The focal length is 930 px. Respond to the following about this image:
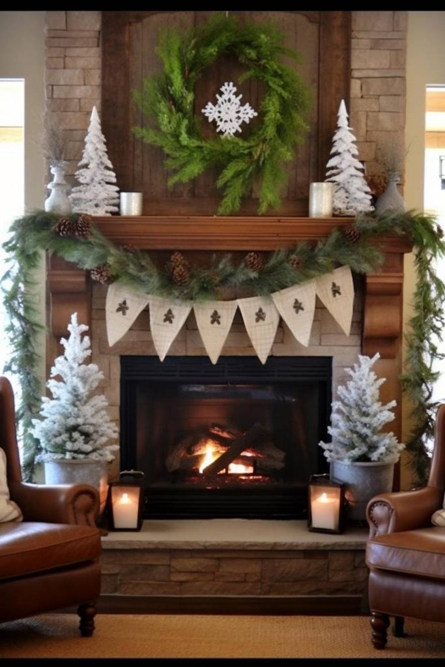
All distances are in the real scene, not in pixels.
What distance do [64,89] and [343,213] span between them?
1.48 m

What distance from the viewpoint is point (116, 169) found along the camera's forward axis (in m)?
4.53

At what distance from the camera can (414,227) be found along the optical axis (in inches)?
170

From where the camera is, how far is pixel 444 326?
4.58 m

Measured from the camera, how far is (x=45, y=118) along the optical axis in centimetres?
445

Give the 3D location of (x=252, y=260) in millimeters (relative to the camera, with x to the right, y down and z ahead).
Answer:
(139, -336, 4316)

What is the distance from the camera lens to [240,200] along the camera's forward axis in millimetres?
4504

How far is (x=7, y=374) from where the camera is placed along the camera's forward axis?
4754 mm

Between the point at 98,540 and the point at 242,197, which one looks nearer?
the point at 98,540

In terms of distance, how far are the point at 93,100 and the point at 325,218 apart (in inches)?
49.8

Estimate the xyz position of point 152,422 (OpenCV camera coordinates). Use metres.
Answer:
(-0.36, 0.45, 4.71)

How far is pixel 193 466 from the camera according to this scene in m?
4.71

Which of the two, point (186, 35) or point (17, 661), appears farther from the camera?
point (186, 35)

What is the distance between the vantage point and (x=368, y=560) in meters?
3.51

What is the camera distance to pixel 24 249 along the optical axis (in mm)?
4352

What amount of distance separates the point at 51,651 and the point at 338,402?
172 centimetres

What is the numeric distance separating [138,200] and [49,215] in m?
0.43

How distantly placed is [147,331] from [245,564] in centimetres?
122

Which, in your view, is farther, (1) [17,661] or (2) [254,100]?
(2) [254,100]

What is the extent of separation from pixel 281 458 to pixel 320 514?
50 cm

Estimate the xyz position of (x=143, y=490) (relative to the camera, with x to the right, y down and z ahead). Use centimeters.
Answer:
(-37, 73, 433)
